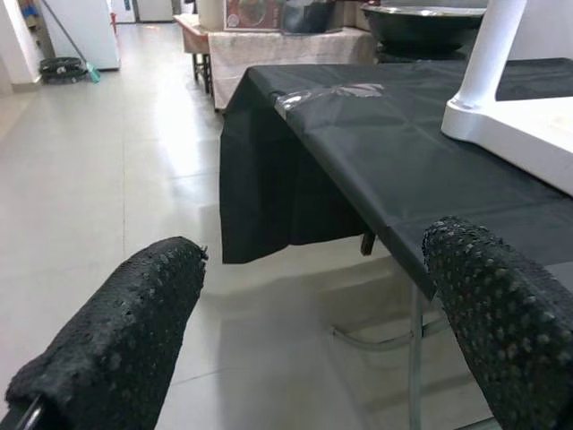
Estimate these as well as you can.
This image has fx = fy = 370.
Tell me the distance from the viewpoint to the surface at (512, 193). 35.9 centimetres.
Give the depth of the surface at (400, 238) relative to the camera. 29.6 centimetres.
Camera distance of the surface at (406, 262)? 28.4 centimetres.
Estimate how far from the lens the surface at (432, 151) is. 43.2 centimetres.
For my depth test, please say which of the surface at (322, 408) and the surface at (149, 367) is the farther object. The surface at (322, 408).
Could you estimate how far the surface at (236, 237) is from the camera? 97.5 centimetres.
